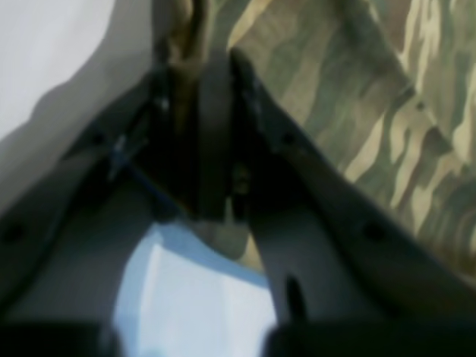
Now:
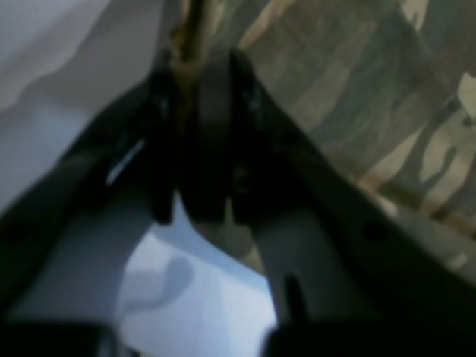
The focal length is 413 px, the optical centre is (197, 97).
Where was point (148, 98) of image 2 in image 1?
on the gripper
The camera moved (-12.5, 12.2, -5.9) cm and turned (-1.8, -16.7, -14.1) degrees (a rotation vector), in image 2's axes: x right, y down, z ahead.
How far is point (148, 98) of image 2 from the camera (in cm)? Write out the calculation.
Match in image 1: it moves with the camera, so can't triangulate
Depth by eye ≈ 9.4 cm
